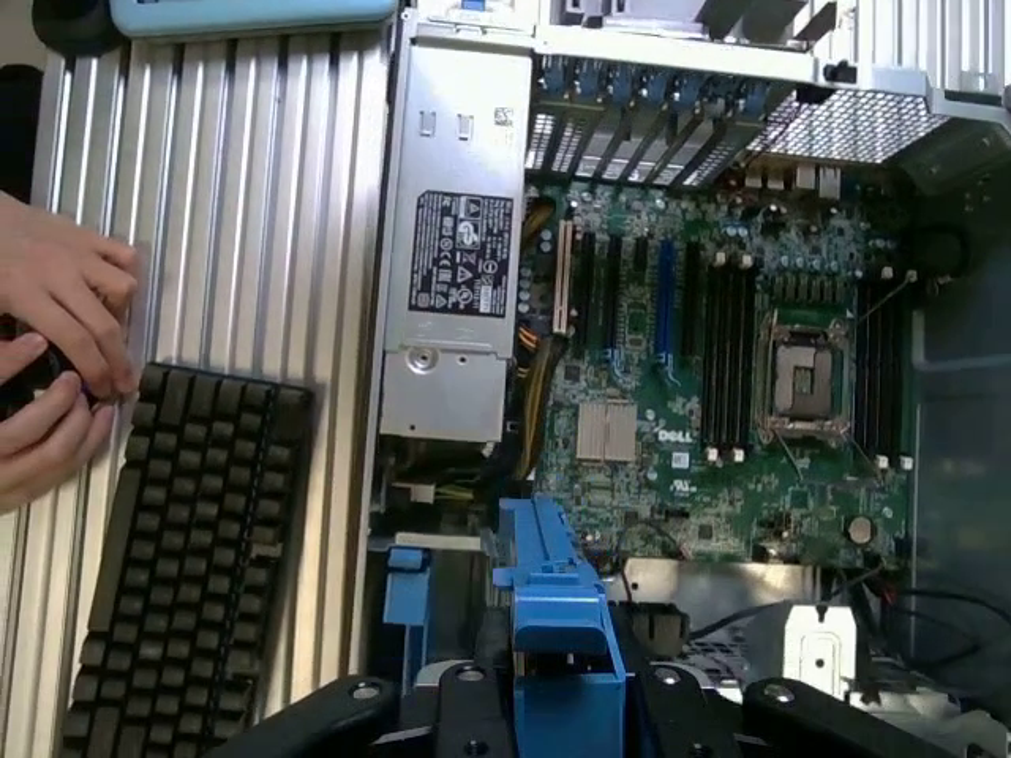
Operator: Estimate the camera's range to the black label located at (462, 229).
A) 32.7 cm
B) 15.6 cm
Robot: A
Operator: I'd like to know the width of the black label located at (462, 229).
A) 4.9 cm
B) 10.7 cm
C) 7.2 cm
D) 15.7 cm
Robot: A
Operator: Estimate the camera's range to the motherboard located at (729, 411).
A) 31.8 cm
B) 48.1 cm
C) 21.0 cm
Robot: B
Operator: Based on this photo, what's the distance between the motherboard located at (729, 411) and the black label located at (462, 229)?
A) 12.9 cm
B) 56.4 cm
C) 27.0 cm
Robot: C
